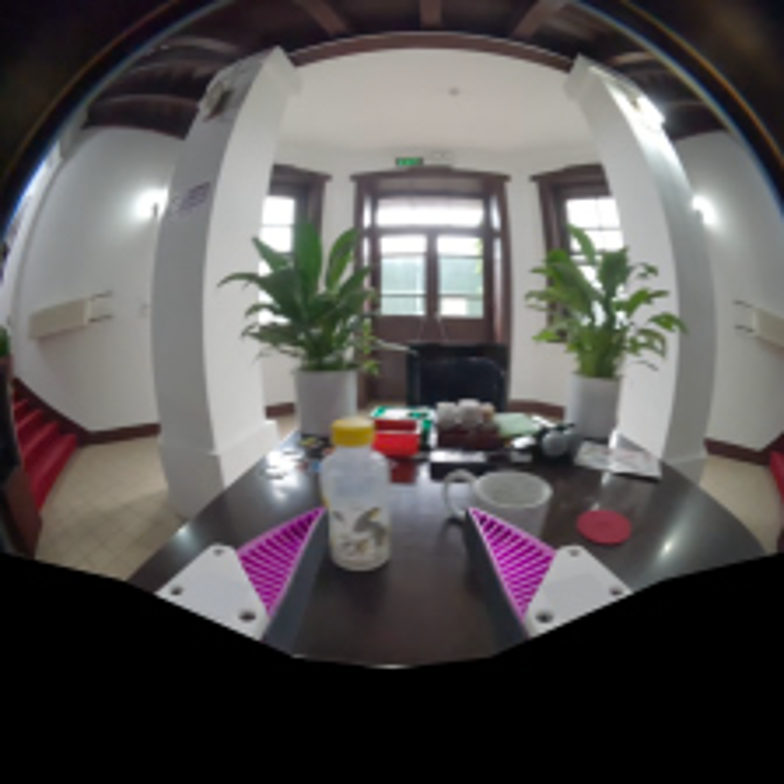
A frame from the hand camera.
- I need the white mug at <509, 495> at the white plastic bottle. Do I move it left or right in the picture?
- left
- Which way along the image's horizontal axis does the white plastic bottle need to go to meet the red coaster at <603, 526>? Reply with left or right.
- right
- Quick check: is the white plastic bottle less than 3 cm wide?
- no
